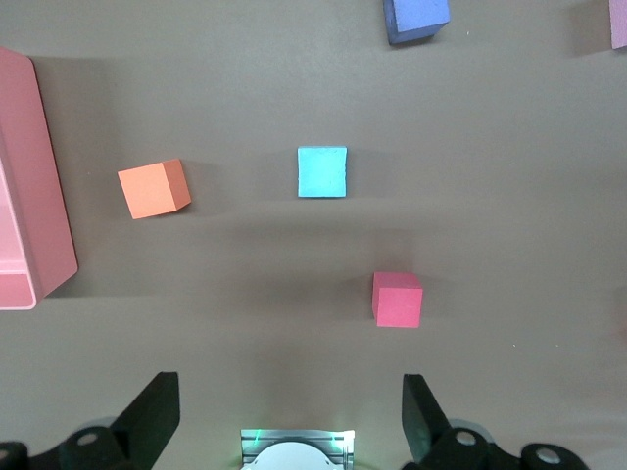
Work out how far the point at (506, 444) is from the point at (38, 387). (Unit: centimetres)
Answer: Somewhere around 79.4 centimetres.
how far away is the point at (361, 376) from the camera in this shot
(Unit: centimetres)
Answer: Close to 61.2 centimetres.
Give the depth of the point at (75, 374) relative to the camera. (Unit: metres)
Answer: 0.618 metres.
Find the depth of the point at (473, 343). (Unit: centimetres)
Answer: It's roughly 59.3 centimetres from the lens.
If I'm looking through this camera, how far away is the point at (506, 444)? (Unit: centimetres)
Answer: 64.5 centimetres or so.
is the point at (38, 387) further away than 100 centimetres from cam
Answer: No.
